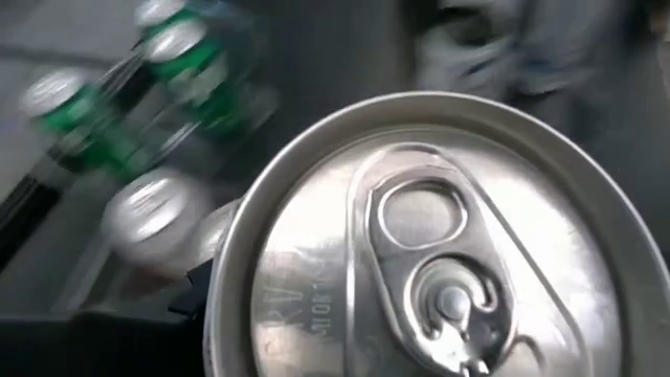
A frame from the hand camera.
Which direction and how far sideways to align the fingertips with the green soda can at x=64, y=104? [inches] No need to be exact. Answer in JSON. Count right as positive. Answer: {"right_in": -11}
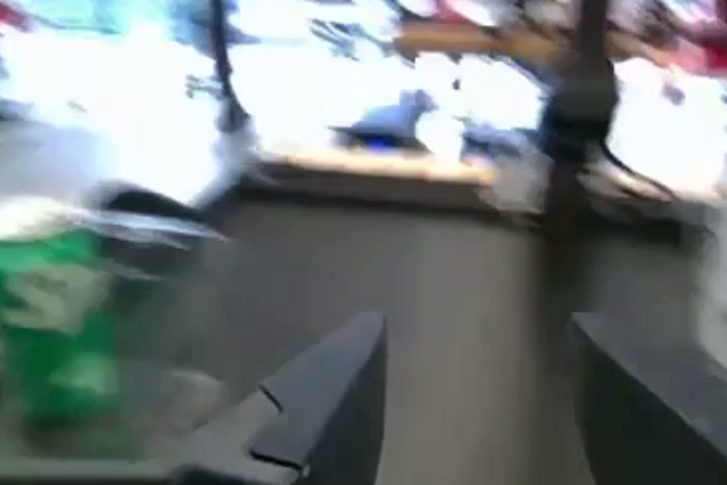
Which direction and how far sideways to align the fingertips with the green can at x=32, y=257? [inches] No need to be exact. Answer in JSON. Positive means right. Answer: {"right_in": -9}
